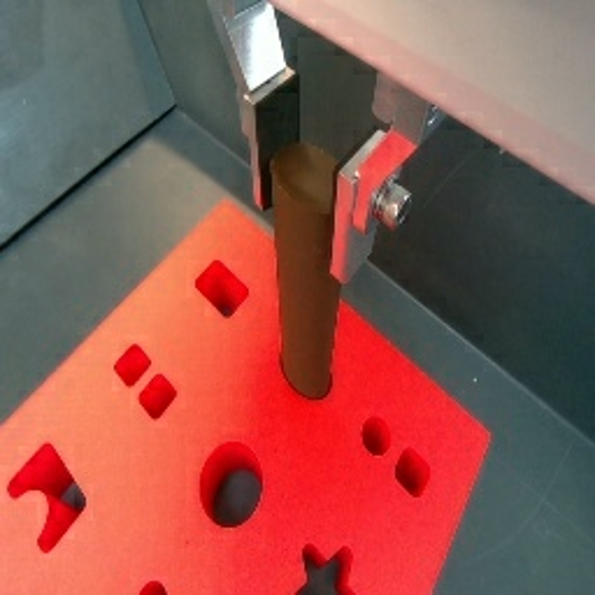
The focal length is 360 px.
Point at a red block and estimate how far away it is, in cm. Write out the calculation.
Position in the image: (375, 477)
Opposite edges: (31, 398), (449, 398)
Size in the image = 449 - 31 = 418 px
Actual size ≈ 25.9 cm
Depth = focal length · actual size / size in the image = 360 · 25.9 / 418 = 22.3 cm
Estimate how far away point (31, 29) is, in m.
0.33
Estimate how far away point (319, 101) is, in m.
0.30
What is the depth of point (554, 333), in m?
0.26
